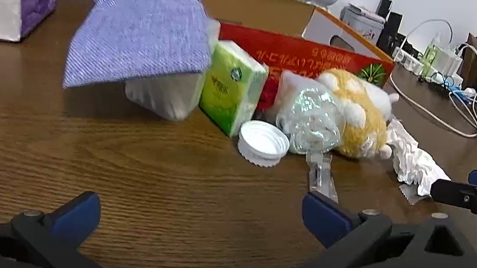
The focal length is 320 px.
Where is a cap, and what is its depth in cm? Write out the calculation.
Pixel: (262, 142)
Endpoints: (238, 132), (285, 155)
Size in pixels = sqrt((285 - 238)^2 + (155 - 132)^2) = 52 px
Actual size: about 4.0 cm
Distance from the camera = focal length * actual size / size in pixels = 320 * 4.0 / 52 = 24.6 cm
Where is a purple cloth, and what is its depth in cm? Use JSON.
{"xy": [139, 39], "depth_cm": 20.0}
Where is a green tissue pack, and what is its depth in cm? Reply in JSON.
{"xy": [232, 88], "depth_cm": 24.2}
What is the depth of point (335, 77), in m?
0.28
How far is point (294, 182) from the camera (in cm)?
23.2
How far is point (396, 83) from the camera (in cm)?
52.6
